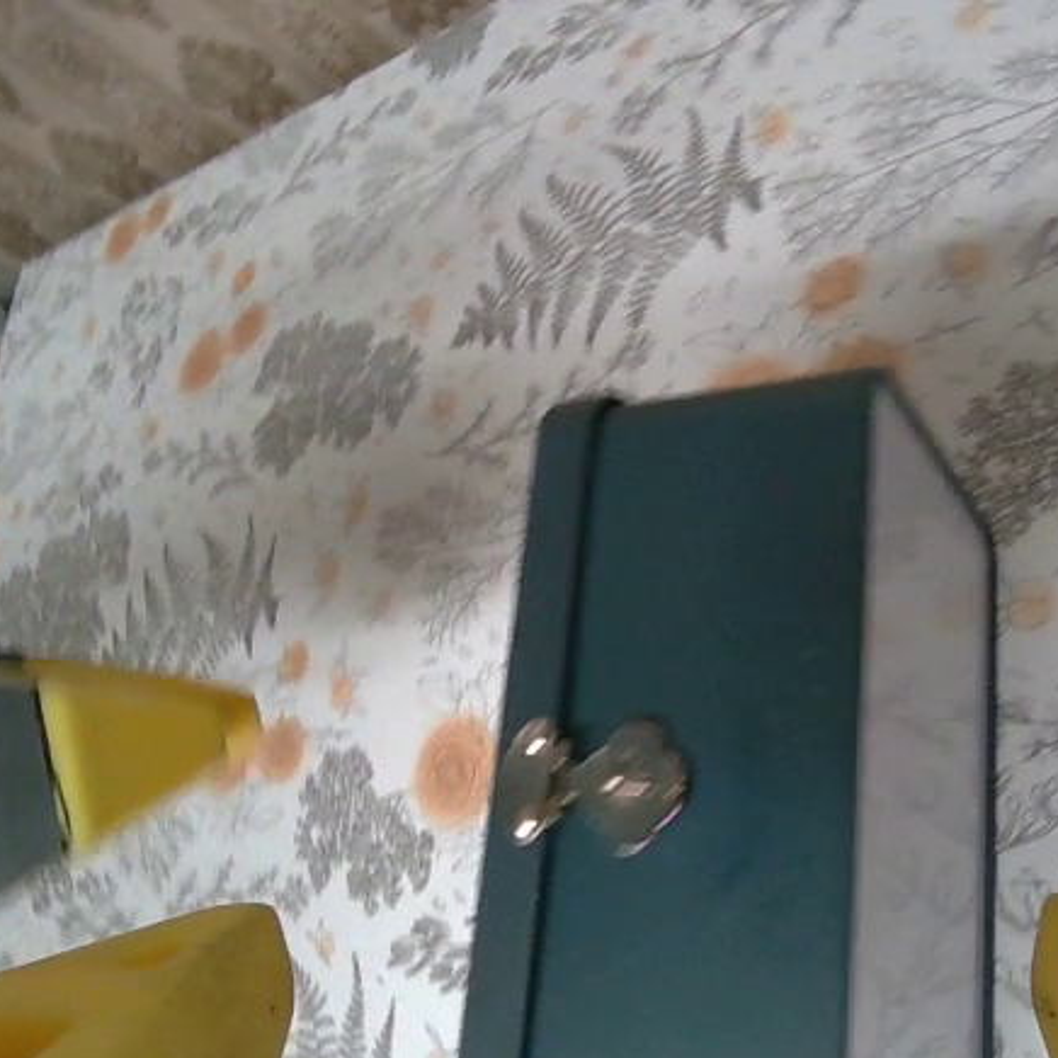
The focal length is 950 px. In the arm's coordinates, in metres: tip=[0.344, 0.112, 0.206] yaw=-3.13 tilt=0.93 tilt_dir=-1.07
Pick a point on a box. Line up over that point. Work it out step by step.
Box: at (731, 964)
Going straight down, the gripper lands at: (1047, 923)
Offset right in the picture ≈ -0.027 m
Offset up in the picture ≈ -0.005 m
Picture right, in the arm's axes = (cos(yaw), sin(yaw)) = (cos(-3.13), sin(-3.13)) = (-1.000, -0.012)
Picture up, in the arm's axes = (-sin(yaw), cos(yaw)) = (0.012, -1.000)
Move = offset right × picture right + offset up × picture up = -0.027 × (-1.000, -0.012) + (-0.005) × (0.012, -1.000) = (0.027, 0.005) m
Target = tip + move = (0.344, 0.112) + (0.027, 0.005) = (0.371, 0.117) m
Length of the move = √(0.027² + 0.005²) = 0.027 m
Lined up before the move (within 0.02 m)? 0.027 ≥ 0.02, so no
